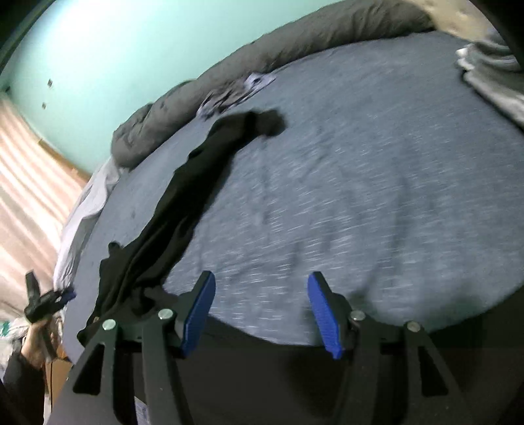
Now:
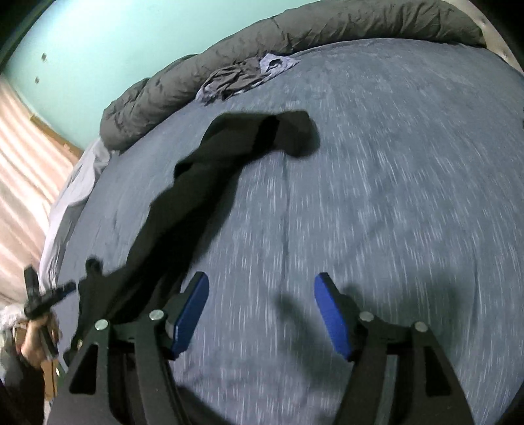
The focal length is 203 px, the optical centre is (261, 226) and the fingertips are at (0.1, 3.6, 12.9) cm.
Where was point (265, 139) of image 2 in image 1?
[249, 129]
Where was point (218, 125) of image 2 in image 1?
[217, 126]
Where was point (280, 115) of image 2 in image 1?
[257, 112]
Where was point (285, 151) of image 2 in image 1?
[263, 133]
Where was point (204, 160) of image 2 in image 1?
[208, 148]
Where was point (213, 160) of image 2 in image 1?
[214, 147]
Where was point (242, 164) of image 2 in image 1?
[235, 149]
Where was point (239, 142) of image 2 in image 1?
[231, 134]
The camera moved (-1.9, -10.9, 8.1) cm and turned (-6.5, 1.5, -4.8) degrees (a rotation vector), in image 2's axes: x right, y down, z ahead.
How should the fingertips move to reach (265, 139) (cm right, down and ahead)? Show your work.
Match in image 1: (249, 129)
Lens distortion: too large to triangulate
Depth by eye ≈ 24.6 cm
Right of the camera ≈ 0.5 cm
Down from the camera ≈ -11.3 cm
From the fingertips = (right, down, depth) − fingertips = (0.5, -11.3, 24.6) − (0.1, 3.6, 12.9) = (0.4, -14.9, 11.7) cm
Between the fingers? no
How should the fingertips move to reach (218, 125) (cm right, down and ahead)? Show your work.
Match in image 1: (217, 126)
Lens distortion: too large to triangulate
Depth by eye ≈ 26.5 cm
Right of the camera ≈ -6.2 cm
Down from the camera ≈ -14.9 cm
From the fingertips = (right, down, depth) − fingertips = (-6.2, -14.9, 26.5) − (0.1, 3.6, 12.9) = (-6.3, -18.5, 13.6) cm
Between the fingers? no
